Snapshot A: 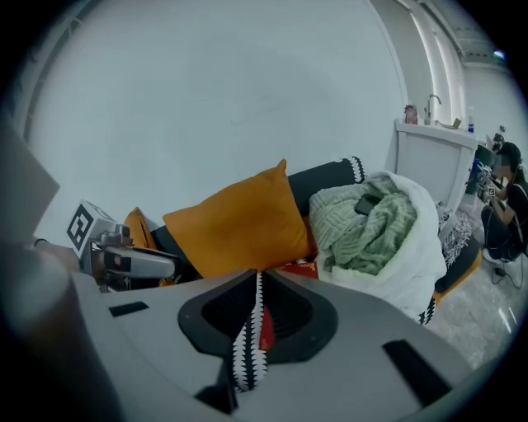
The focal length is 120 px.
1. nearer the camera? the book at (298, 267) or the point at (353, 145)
Going with the book at (298, 267).
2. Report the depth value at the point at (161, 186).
It's roughly 50.9 cm from the lens.
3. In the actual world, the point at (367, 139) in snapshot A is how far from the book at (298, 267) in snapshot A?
Just about 73.8 cm.
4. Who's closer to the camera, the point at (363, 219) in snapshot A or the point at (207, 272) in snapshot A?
The nearer one is the point at (363, 219) in snapshot A.
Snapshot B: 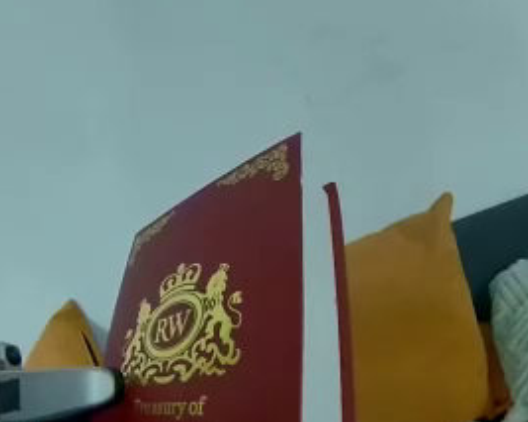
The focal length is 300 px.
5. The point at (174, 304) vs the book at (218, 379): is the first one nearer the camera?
No.
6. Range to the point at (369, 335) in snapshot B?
Somewhere near 34.5 cm.
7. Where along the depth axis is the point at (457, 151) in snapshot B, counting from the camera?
It's 48.8 cm away.
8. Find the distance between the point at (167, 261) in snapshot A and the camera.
The camera is 12.6 cm from the point at (167, 261) in snapshot A.
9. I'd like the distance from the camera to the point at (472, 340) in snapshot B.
Roughly 35.9 cm.
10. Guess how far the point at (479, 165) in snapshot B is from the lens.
Approximately 48.9 cm.
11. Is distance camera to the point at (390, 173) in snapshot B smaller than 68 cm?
Yes.
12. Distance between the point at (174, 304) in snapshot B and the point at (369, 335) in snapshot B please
They're about 29.3 cm apart.
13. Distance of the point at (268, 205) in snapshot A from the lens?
The depth is 38.1 cm.
